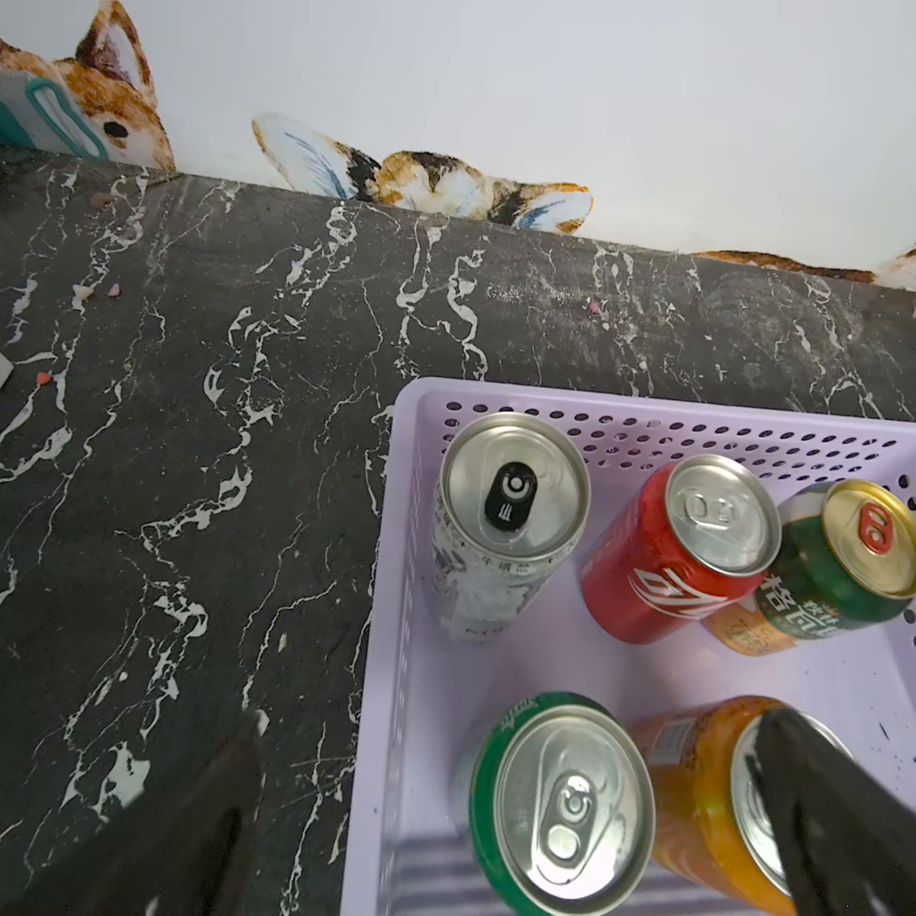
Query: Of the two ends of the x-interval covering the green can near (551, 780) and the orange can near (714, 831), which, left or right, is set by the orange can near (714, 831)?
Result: right
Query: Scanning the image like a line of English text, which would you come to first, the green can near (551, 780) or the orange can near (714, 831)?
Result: the green can
